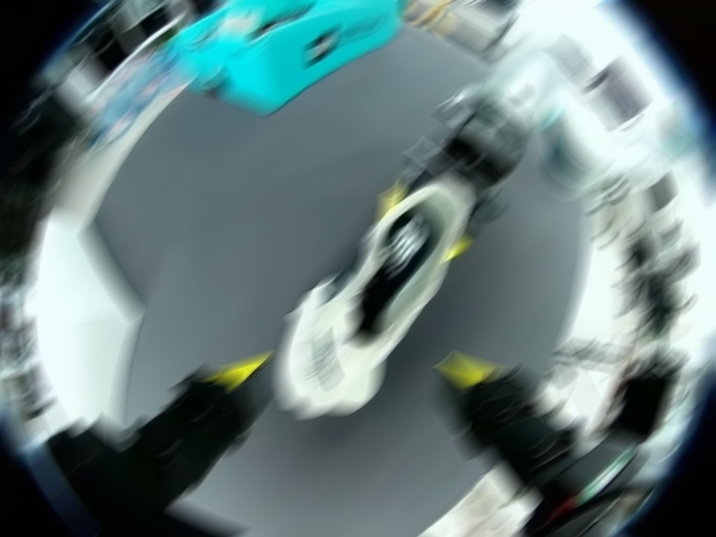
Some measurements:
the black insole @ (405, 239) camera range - 10.5 inches
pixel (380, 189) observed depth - 12.2 inches
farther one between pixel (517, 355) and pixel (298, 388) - pixel (517, 355)
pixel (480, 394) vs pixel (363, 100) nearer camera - pixel (480, 394)
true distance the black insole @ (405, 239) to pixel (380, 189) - 3.6 inches
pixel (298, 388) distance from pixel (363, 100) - 17.2 inches
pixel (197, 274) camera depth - 10.8 inches
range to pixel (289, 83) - 10.8 inches
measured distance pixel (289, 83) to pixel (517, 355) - 22.7 inches
